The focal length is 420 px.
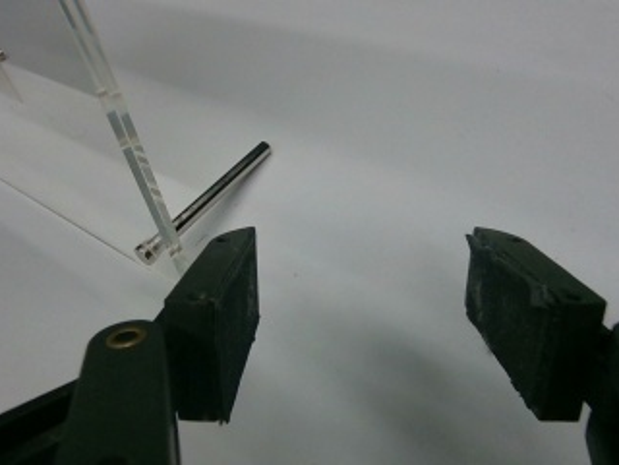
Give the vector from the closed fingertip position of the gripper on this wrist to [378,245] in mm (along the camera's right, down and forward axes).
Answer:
(10, -2, 36)

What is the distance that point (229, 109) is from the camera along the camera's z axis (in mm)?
207

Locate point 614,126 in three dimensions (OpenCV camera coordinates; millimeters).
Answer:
(120, -41, 159)

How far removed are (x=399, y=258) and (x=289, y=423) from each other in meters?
0.063

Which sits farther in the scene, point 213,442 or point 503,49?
point 503,49

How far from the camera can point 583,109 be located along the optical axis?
6.55 inches

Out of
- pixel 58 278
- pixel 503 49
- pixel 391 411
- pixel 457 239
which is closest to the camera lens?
pixel 391 411

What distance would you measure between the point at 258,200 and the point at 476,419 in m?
0.108

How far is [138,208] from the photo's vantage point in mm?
179

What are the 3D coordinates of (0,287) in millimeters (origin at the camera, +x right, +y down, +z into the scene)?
(-119, 21, 167)

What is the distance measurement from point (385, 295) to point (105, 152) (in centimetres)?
15.2

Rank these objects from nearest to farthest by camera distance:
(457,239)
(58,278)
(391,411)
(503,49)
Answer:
(391,411), (457,239), (58,278), (503,49)

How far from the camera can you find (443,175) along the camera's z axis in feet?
0.525

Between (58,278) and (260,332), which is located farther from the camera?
(58,278)

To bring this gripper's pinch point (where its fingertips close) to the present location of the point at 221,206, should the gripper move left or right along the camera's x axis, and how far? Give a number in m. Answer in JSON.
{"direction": "left", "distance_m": 0.049}

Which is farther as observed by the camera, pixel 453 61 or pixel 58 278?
pixel 453 61

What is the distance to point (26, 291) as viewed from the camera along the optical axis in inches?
6.47

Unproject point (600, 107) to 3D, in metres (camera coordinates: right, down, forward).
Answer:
(0.119, -0.051, 0.166)

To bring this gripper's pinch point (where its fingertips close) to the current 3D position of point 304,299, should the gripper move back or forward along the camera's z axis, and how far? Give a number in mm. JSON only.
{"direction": "forward", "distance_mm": 29}

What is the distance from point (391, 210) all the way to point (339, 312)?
0.044 metres

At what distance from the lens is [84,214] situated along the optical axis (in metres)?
0.183

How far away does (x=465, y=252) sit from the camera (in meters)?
0.139

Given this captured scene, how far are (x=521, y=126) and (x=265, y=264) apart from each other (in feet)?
0.382

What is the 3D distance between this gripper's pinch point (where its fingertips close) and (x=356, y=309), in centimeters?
3.0

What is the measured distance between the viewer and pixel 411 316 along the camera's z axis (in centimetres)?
13.0

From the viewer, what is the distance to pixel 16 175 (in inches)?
8.14

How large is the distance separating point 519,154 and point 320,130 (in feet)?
0.271
